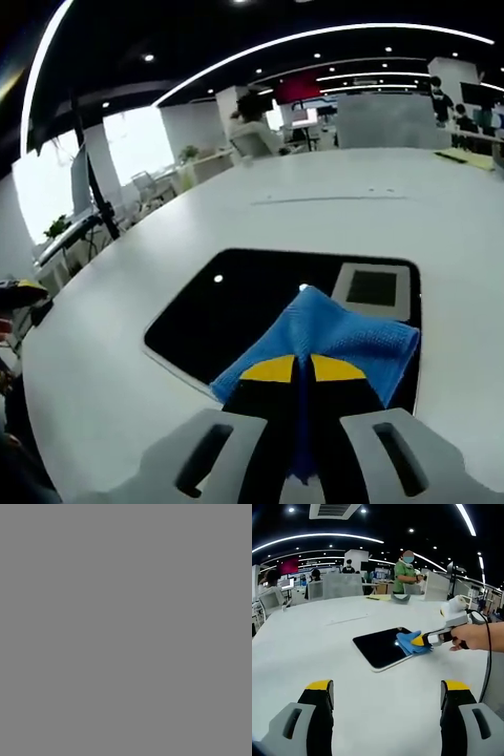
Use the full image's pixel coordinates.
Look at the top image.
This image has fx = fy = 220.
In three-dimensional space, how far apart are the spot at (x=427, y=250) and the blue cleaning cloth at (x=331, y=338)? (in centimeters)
15.3 centimeters.

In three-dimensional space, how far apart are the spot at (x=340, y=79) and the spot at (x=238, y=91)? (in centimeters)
301.1 centimeters.

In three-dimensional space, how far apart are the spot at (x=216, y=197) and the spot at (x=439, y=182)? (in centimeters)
53.7 centimeters.

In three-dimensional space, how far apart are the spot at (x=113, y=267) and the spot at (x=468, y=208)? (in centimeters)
64.3 centimeters.

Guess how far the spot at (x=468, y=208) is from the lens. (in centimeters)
20.5 centimeters.

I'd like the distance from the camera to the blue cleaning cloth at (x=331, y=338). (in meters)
0.113 meters.

